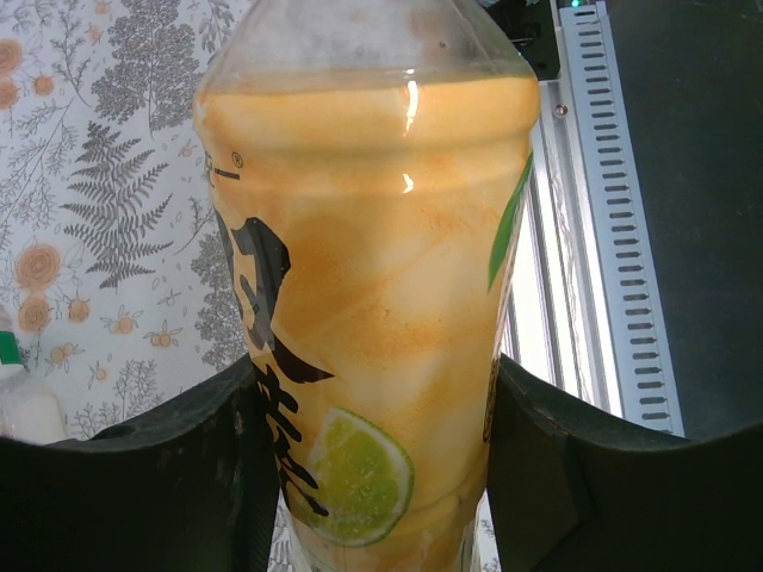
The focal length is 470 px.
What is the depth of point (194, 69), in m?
0.422
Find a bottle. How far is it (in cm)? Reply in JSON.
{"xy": [364, 125], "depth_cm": 5.9}
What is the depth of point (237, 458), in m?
0.090
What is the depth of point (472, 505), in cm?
10.6
